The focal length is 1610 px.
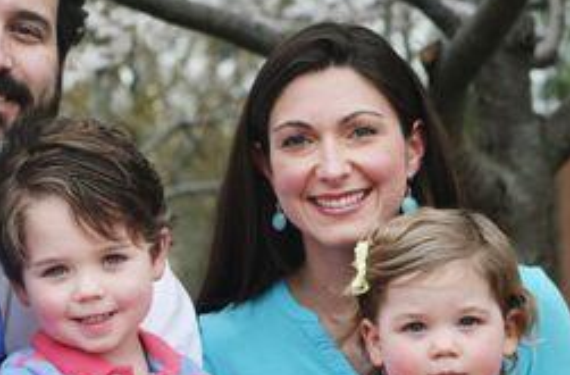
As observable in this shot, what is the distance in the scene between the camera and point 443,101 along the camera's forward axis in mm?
5040

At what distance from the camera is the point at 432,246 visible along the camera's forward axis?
2.75m

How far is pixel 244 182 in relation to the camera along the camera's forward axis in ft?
11.1

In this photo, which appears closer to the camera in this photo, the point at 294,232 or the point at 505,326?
the point at 505,326

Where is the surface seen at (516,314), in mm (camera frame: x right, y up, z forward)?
(403, -223, 2853)

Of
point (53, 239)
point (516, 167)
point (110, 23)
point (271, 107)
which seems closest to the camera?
point (53, 239)

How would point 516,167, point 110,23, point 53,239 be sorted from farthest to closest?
point 110,23, point 516,167, point 53,239

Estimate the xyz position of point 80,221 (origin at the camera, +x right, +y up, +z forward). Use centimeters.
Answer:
(-35, -6, 273)

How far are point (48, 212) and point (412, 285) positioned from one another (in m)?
0.63

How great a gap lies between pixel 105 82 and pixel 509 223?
24.7ft

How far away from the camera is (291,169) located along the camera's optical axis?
3094 mm

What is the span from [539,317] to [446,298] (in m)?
0.35

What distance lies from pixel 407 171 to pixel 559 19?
2.63 meters

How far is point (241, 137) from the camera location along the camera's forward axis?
3325 millimetres

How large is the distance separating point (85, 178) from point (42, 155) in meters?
0.13

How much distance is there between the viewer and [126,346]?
9.30 ft

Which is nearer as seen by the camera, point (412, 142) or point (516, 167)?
point (412, 142)

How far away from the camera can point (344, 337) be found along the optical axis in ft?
10.5

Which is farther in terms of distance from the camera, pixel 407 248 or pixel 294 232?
pixel 294 232

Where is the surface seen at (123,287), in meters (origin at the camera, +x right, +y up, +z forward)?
(-0.28, -0.17, 2.76)

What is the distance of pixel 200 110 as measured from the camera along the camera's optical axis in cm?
1342

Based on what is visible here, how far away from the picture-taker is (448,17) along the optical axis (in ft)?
17.3

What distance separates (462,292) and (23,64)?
1252mm
